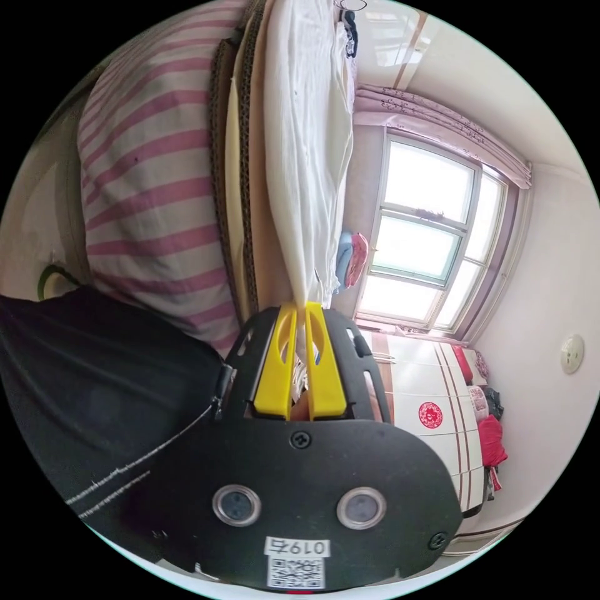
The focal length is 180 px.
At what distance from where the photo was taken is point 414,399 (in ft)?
6.24

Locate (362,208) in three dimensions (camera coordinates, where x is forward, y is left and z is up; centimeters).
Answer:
(212.3, -84.3, 137.8)

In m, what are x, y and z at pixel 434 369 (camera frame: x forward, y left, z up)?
(2.300, -2.182, -0.980)

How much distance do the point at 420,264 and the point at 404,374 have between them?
189.1 cm

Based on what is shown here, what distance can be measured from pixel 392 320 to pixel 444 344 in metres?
1.22

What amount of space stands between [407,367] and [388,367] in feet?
1.18

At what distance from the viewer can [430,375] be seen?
7.212 ft

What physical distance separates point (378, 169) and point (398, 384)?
2898 millimetres

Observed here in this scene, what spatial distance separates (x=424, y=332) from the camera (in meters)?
3.20

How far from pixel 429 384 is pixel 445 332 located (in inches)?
74.39

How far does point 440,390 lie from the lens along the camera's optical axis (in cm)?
197.1

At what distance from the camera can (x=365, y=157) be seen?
1.68 metres

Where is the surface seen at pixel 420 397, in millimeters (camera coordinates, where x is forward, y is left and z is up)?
(1917, -1648, -1219)

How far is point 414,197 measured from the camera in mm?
2039

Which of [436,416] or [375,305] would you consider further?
[375,305]

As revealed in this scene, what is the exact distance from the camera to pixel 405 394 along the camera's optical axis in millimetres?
1978

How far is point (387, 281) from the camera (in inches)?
114.85

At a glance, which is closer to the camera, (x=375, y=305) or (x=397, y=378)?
(x=397, y=378)

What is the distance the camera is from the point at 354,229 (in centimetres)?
230.8

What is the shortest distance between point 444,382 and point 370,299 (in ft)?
6.46

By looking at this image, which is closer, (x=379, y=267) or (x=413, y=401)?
(x=413, y=401)
